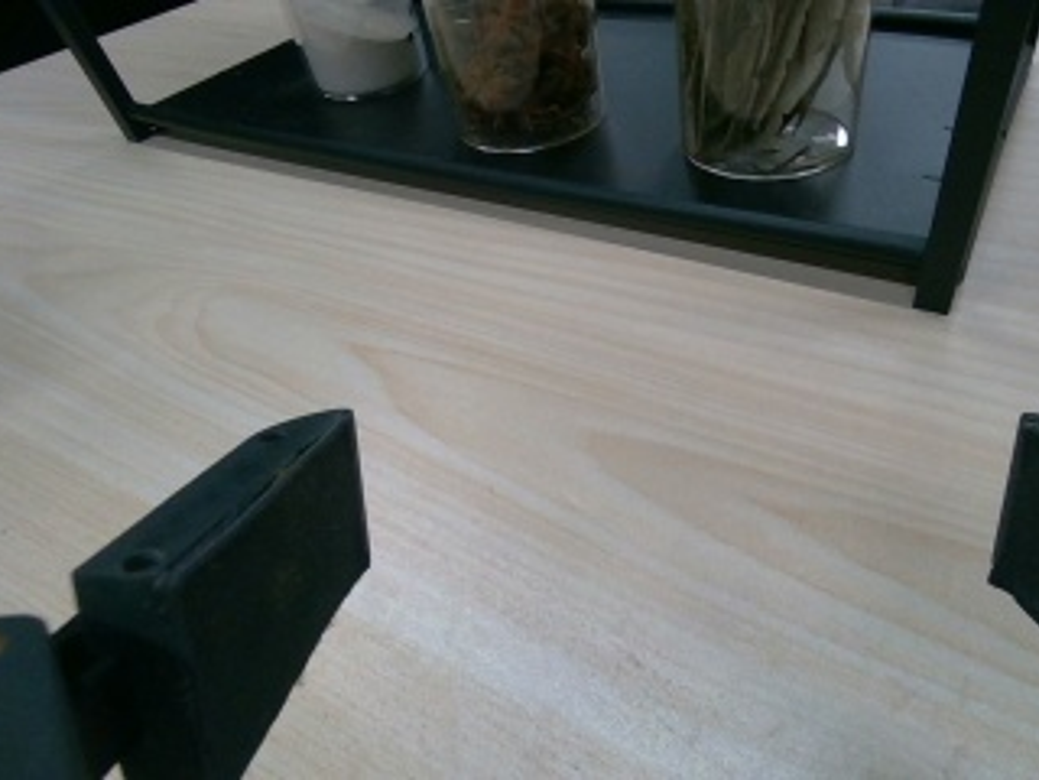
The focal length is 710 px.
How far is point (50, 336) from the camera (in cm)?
23.9
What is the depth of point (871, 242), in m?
0.206
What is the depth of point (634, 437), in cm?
18.0
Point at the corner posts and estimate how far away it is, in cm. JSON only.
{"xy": [972, 147], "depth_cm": 17.2}
